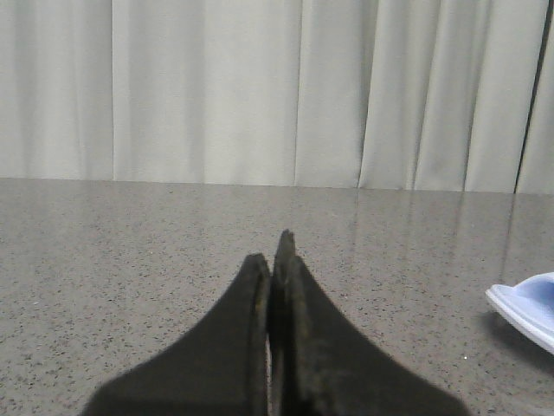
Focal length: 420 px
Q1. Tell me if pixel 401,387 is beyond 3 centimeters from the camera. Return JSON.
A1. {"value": true}

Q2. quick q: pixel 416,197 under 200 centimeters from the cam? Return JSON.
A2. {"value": true}

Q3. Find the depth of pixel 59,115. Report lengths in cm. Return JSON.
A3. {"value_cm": 72.7}

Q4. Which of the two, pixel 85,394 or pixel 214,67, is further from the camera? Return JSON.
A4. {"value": "pixel 214,67"}

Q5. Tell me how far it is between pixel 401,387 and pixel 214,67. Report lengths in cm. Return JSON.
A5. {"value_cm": 70.4}

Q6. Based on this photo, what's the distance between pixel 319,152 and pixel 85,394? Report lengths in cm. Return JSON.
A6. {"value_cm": 57.0}

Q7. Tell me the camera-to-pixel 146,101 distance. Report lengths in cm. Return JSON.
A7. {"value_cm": 72.7}

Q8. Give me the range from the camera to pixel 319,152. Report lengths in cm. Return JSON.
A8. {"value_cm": 75.6}

